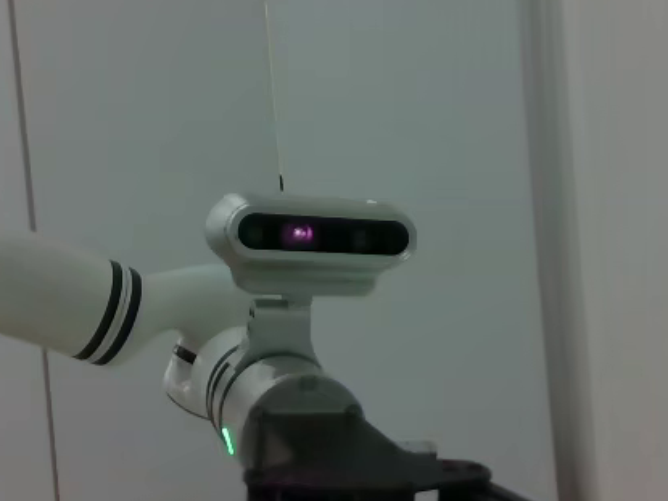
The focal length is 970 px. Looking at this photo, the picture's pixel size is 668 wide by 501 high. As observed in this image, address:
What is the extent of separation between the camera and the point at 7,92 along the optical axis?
1.545 metres

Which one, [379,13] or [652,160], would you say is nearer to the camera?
[652,160]

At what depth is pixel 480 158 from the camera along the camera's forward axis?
1.464m

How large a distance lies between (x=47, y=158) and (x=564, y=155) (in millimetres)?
793

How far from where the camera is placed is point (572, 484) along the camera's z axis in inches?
57.36

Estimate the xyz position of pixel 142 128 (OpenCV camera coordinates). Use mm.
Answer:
(-303, -194, 1540)

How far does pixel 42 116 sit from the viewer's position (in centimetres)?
154.1

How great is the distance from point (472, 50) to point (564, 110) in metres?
0.170

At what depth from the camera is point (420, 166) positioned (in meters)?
1.477

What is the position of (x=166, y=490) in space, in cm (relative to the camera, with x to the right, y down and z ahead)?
(-25.1, 36.0, 146.2)

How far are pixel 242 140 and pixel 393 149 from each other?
0.239 m

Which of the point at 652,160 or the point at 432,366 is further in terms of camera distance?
the point at 432,366

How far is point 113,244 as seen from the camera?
5.022 ft

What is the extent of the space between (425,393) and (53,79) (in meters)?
0.761

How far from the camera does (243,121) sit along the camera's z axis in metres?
1.527

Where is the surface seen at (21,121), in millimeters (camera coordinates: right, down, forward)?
(-495, -204, 1547)

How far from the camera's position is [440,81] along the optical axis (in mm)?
1473

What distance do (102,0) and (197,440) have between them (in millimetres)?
704

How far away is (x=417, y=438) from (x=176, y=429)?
36.3 centimetres

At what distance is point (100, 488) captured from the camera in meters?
1.448

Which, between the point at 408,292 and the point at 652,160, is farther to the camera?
the point at 408,292
